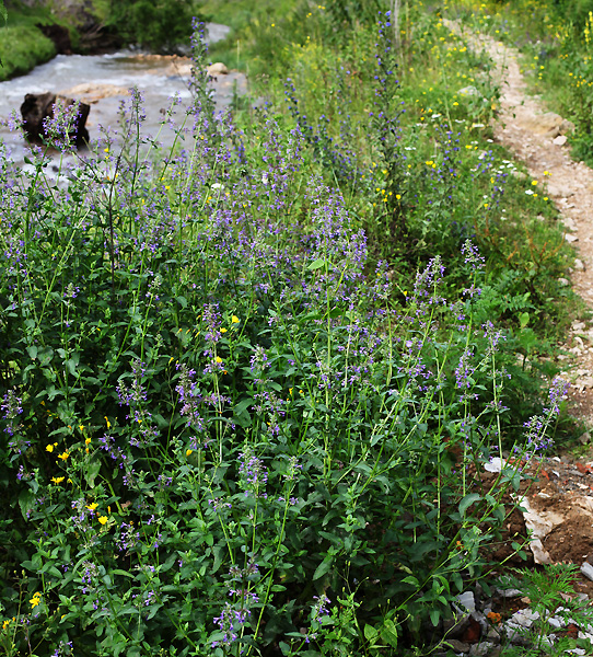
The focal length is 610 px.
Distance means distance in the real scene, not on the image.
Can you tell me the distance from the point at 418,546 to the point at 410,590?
6.9 inches

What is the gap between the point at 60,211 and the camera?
10.9 ft

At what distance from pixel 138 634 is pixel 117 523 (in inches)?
20.7

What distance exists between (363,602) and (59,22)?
23.8 metres

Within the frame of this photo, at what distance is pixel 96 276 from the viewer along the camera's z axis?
3.24 metres

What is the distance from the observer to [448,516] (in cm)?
271

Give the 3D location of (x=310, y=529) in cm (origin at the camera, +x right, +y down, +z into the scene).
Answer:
(5, 79, 241)

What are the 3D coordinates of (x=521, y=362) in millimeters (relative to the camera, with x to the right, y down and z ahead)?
(1747, 268, 4738)

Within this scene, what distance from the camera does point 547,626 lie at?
2.64 metres

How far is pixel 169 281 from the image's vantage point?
10.9 feet

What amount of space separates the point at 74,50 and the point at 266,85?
14.2m

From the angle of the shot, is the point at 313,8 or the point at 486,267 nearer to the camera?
the point at 486,267

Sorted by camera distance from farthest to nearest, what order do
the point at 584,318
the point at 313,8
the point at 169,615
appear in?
the point at 313,8 → the point at 584,318 → the point at 169,615

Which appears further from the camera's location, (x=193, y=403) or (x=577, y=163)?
(x=577, y=163)

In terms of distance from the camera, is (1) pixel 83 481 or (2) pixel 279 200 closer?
(1) pixel 83 481

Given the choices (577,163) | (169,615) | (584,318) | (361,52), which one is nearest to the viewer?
(169,615)

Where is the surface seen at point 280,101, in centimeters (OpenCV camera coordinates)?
(-24, -343, 922)

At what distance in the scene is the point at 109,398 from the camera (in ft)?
10.0

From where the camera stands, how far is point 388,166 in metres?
5.66

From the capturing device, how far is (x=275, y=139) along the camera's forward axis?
16.6 feet

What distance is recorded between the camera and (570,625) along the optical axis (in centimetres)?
277

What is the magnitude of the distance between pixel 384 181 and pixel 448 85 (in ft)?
13.8

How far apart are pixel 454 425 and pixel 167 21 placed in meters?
21.7
